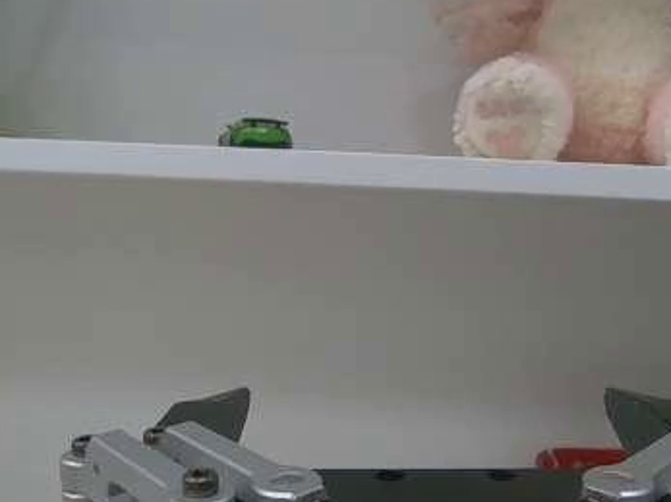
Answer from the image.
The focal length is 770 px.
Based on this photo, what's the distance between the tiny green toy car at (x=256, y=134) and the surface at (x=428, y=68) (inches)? About 8.6 inches.
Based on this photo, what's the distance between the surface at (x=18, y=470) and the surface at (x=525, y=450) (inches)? About 17.5 inches.
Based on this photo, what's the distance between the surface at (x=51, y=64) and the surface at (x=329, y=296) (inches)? About 12.3 inches.
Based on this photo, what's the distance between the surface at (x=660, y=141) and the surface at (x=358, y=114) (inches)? About 10.8 inches.
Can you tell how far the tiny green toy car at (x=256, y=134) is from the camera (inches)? About 18.8 inches.
